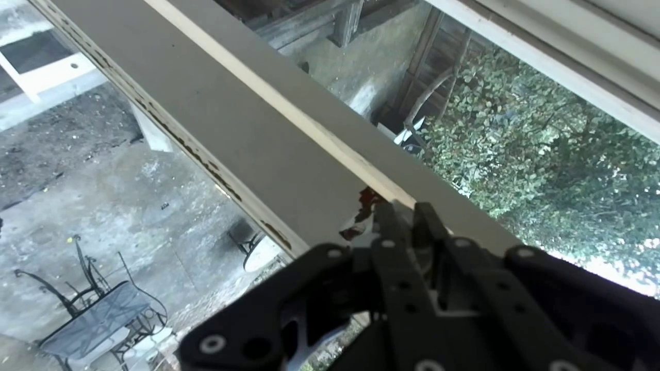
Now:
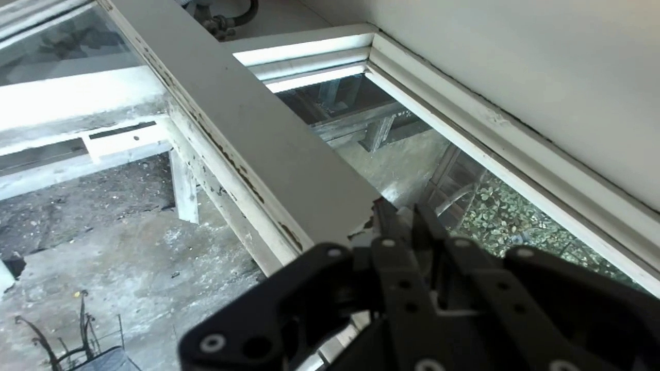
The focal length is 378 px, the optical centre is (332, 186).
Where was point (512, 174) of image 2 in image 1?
[516, 37]
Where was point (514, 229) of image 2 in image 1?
[500, 108]
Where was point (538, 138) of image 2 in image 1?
out of view
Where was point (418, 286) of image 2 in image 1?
on the gripper
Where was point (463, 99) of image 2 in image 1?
out of view
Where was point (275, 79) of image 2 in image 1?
out of view
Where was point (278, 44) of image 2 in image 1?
out of view
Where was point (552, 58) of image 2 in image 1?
out of view
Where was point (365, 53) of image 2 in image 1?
out of view
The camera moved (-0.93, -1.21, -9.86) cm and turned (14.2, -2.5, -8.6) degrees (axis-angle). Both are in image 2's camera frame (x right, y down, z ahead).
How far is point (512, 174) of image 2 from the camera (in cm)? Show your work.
Same point in image 1: (516, 37)
Lens distortion: small
With the camera's turn undone = (516, 37) rotated by (-14.2, 2.5, 8.6) degrees = (539, 164)
Disparity in x = 539 - 512 = 27 px
Pixels from centre = 539 - 332 = 207 px
Depth = (focal length · move right - pixels from centre · move ahead) / disparity = (378 · (-0.93) - 207 · (-9.86)) / 27 = (-351.54 - (-2041.02)) / 27 = 1689.48 / 27 = 62.6 cm
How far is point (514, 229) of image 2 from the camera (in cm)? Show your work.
Same point in image 1: (500, 108)
Lens distortion: small
With the camera's turn undone = (500, 108) rotated by (-14.2, 2.5, 8.6) degrees = (521, 229)
Disparity in x = 521 - 514 = 7 px, too small to triangulate
Estimated depth ≈ 235.4 cm
